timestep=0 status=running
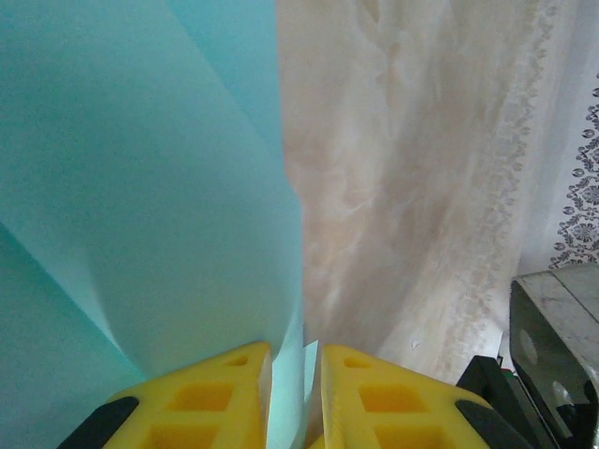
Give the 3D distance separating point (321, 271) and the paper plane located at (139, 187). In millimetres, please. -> Point (321, 271) and the paper plane located at (139, 187) are 73 mm apart.
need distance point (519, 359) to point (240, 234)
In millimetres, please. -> The direct distance between point (519, 359) and point (240, 234) works out to 98 mm.
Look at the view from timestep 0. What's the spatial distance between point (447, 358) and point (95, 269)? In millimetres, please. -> Point (447, 358) and point (95, 269) are 311 mm apart.
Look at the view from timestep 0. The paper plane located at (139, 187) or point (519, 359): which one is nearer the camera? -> Of the paper plane located at (139, 187) and point (519, 359), nearest the camera position is the paper plane located at (139, 187).
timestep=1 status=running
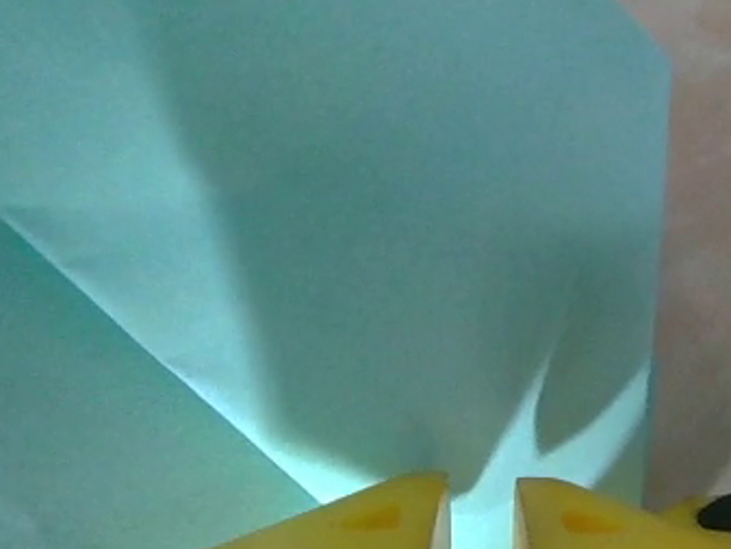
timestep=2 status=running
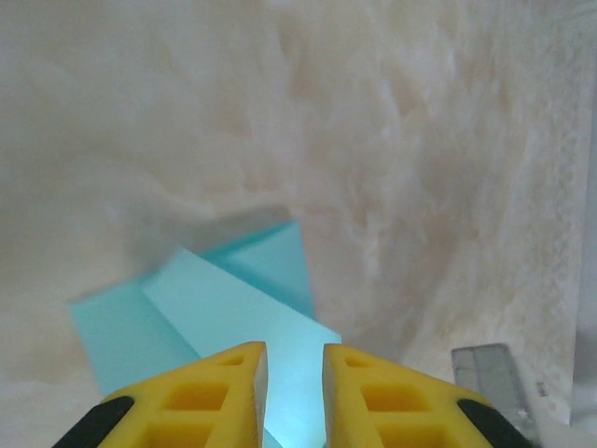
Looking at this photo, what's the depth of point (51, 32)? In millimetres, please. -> The picture puts point (51, 32) at a depth of 111 mm.
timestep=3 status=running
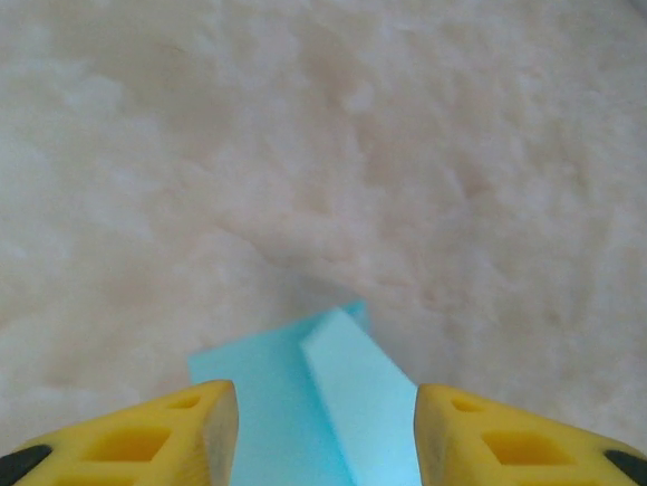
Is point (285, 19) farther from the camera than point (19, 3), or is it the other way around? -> Comparing point (19, 3) and point (285, 19), the more distant object is point (285, 19).
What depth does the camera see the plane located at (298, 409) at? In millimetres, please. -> In this image, the depth of the plane located at (298, 409) is roughly 210 mm.
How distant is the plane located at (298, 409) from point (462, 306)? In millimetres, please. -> The direct distance between point (462, 306) and the plane located at (298, 409) works out to 134 mm.
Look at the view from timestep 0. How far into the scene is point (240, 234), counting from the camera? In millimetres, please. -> The distance between the camera and point (240, 234) comes out to 87 mm.
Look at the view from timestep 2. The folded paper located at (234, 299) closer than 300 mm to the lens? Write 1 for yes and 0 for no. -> 1
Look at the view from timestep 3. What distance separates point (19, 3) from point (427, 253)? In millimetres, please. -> Point (19, 3) and point (427, 253) sit about 226 mm from each other.
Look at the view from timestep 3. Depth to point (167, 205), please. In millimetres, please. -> Point (167, 205) appears at a camera distance of 180 mm.
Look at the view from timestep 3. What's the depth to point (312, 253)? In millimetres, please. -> The distance from the camera to point (312, 253) is 220 mm.
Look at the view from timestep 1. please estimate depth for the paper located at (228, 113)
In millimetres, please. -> Measured from the camera, the paper located at (228, 113) is 83 mm away.
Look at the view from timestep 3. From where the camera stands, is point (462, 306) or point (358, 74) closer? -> Of point (462, 306) and point (358, 74), the one in front from the camera's view is point (358, 74).
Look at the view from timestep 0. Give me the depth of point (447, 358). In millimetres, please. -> In camera coordinates, point (447, 358) has a depth of 305 mm.
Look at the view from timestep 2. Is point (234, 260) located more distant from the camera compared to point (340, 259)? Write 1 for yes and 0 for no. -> 0
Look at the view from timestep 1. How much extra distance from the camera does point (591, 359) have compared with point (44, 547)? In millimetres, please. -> Taking point (44, 547) as the reference, point (591, 359) is farther away by 24 mm.
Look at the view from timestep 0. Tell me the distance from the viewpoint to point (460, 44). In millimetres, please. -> Looking through the camera, point (460, 44) is about 180 mm away.
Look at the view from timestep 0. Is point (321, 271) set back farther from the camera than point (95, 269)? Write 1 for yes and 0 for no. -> 1
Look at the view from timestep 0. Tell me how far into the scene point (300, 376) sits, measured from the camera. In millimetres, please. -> As far as I can tell, point (300, 376) is 125 mm from the camera.
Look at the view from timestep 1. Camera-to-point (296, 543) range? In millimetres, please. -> The z-distance from the camera to point (296, 543) is 77 mm.
